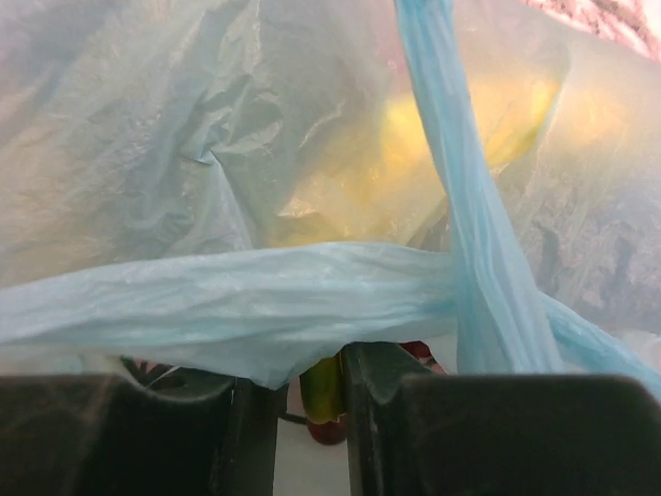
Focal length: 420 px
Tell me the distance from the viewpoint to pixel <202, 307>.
0.086 m
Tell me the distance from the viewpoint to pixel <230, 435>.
0.069 m
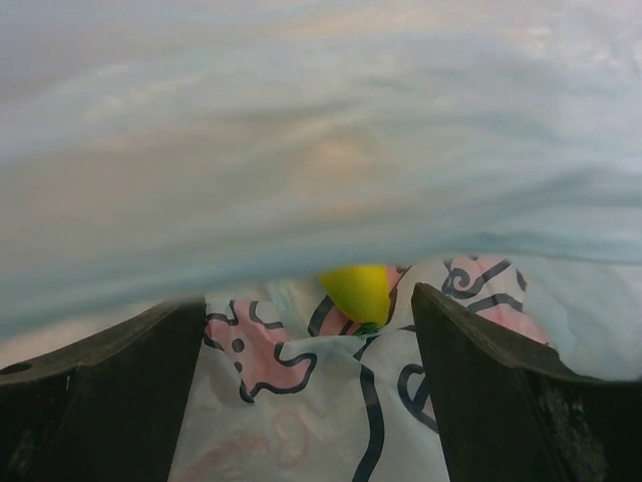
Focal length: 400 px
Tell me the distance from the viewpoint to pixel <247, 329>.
0.156 m
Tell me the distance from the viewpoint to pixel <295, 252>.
0.183 m
